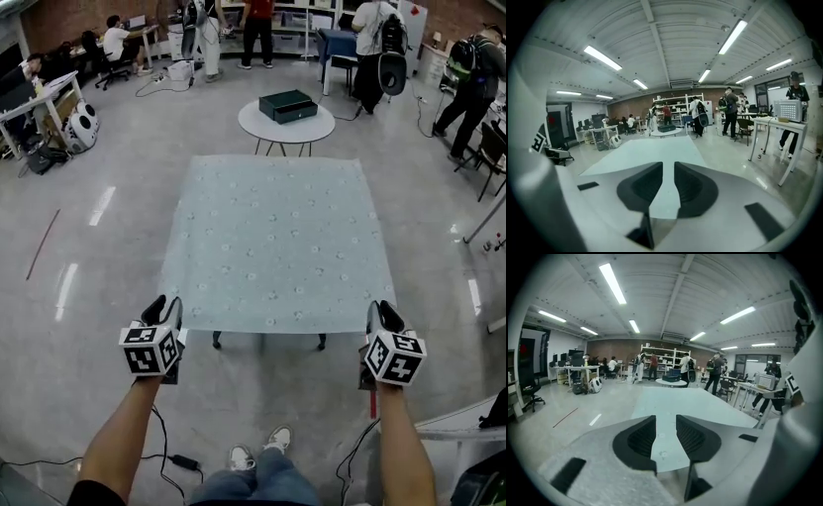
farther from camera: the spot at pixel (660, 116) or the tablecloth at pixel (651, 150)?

For the spot at pixel (660, 116) versus the tablecloth at pixel (651, 150), the deeper object is the spot at pixel (660, 116).

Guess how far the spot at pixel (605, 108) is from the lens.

The spot at pixel (605, 108) is at a depth of 4.72 m.

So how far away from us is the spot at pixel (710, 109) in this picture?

Seen from the camera, the spot at pixel (710, 109) lies at a depth of 4.10 m.

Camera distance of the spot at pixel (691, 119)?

Along the camera's viewing axis, the spot at pixel (691, 119) is 2.81 m out.

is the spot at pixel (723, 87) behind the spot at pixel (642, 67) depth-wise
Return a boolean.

True

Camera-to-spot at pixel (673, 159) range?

Along the camera's viewing axis, the spot at pixel (673, 159) is 0.42 m out.

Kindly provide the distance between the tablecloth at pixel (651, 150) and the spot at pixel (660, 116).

The segment joining the tablecloth at pixel (651, 150) and the spot at pixel (660, 116) has a length of 3.97 m.

